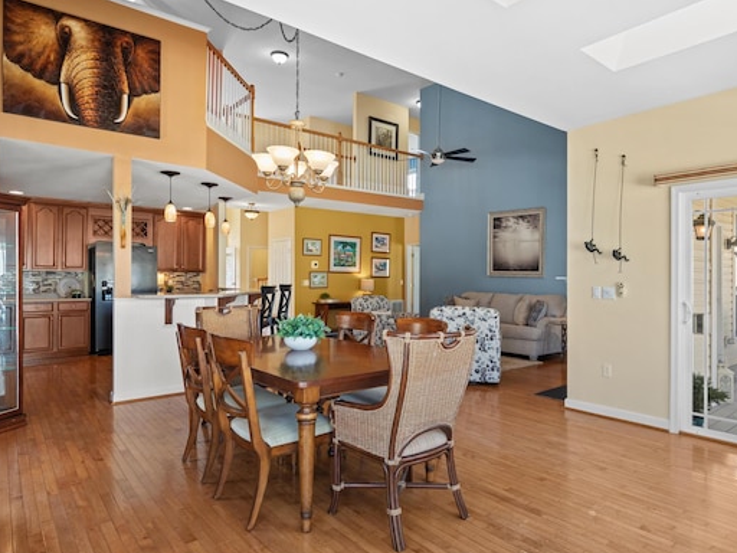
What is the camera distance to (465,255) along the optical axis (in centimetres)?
953

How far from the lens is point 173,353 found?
207 inches

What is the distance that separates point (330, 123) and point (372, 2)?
31.8 ft

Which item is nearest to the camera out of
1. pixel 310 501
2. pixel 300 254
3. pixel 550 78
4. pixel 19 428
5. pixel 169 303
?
pixel 310 501

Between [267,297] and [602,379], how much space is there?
14.9 feet

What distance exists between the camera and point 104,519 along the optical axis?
8.39 feet

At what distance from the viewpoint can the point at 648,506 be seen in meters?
2.62

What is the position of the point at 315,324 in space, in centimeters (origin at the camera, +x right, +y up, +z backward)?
(-34, -32, -317)

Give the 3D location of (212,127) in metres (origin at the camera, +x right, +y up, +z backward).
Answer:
(-1.77, 1.69, -5.54)

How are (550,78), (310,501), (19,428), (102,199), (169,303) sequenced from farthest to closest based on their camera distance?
(102,199) > (169,303) > (19,428) > (550,78) > (310,501)

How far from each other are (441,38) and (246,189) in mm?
4568

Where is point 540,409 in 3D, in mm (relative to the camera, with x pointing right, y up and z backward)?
(1665, -1285, -4585)

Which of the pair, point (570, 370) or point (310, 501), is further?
point (570, 370)

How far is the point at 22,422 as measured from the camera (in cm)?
419

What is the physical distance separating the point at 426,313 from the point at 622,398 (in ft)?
20.2

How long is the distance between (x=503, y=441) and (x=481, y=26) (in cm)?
290

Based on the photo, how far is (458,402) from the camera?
248 cm

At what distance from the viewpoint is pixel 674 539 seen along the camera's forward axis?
7.49 ft

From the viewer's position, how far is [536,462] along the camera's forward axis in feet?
10.7

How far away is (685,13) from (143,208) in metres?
7.76

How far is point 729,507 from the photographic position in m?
2.60

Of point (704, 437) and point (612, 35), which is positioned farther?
point (704, 437)

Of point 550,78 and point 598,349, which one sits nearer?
point 550,78
